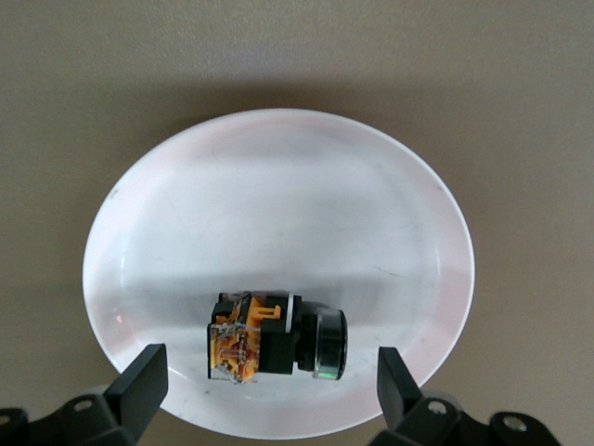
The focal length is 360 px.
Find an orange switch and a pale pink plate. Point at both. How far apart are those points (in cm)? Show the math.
Orange switch: pixel (269, 335), depth ≈ 16.3 cm
Pale pink plate: pixel (278, 186), depth ≈ 16.3 cm
Difference in the image plane ≈ 6.8 cm
Depth difference = 16.3 - 16.3 = 0.0 cm
Total distance = sqrt(difference in the image plane^2 + depth difference^2) = sqrt(6.8^2 + 0.0^2) = 6.8 cm
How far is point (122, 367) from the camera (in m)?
0.177
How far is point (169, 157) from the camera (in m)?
0.146
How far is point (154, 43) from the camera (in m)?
0.141
